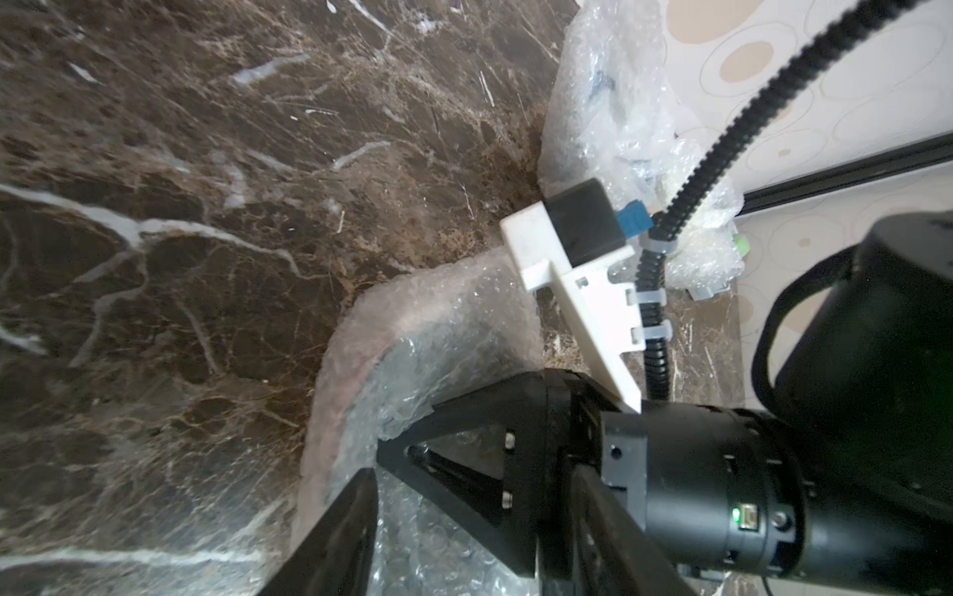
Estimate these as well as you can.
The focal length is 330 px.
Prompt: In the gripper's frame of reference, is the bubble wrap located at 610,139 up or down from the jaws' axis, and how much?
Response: Up by 7.5 centimeters

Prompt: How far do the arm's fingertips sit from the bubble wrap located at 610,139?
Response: Approx. 22.4 centimeters

